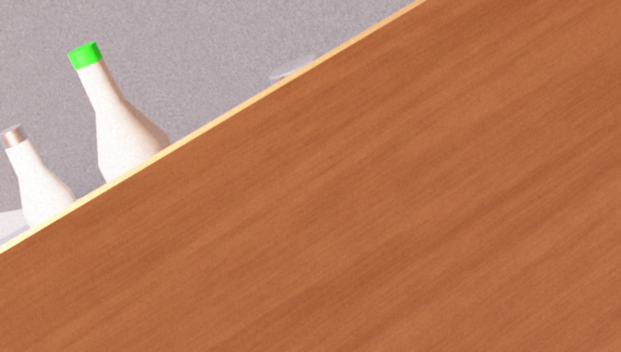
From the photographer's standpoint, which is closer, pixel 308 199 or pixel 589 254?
pixel 308 199

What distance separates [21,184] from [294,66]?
336 mm

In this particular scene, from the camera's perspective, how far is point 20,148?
5.517ft

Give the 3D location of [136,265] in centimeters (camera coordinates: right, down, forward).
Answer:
(-12.9, 6.6, 112.3)

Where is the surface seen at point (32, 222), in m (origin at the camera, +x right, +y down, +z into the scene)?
(-0.312, 0.052, 1.696)

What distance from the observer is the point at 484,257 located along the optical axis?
1278 millimetres

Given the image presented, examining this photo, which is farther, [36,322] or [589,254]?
[589,254]

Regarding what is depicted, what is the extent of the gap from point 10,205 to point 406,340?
559.7 cm

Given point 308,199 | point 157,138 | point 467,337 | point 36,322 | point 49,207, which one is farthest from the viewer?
point 49,207

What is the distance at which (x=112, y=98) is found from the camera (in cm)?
149.8

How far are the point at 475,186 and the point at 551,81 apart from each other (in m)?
0.120

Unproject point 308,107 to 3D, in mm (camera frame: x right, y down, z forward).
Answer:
(-1, -54, 1191)

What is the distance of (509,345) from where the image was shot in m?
1.293

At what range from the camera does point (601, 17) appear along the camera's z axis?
1333 mm

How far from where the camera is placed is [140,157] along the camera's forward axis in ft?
4.894

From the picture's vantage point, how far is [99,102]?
1498 millimetres

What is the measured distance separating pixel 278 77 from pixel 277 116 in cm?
54.6

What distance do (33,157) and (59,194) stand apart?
0.167ft

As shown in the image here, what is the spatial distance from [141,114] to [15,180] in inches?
202.60

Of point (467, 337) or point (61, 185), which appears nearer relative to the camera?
point (467, 337)

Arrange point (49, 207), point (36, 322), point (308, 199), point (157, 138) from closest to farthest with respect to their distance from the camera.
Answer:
point (36, 322) → point (308, 199) → point (157, 138) → point (49, 207)

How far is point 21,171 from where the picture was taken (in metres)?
1.688

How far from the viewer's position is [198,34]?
5391mm
